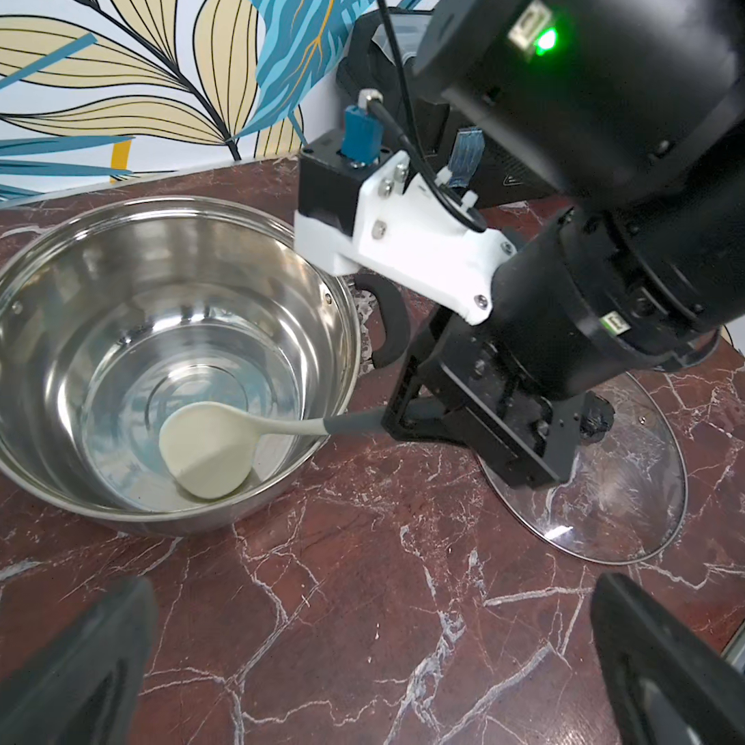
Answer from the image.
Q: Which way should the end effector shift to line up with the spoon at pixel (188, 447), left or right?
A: left
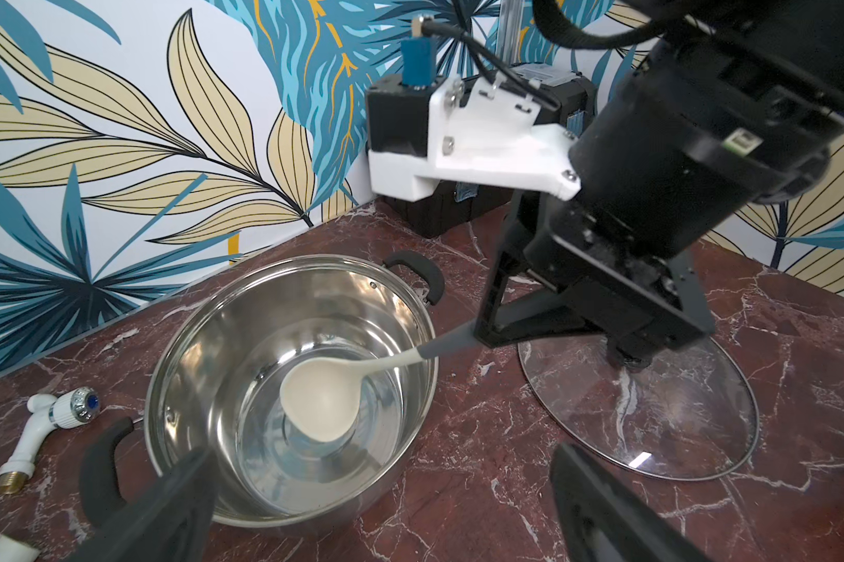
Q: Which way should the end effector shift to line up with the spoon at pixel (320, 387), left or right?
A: left
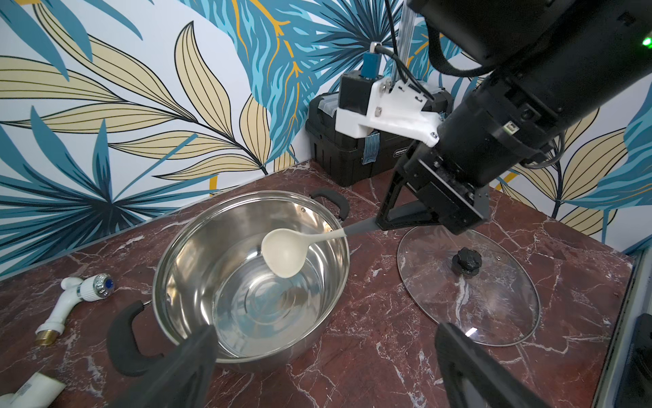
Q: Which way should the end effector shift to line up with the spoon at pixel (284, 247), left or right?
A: left
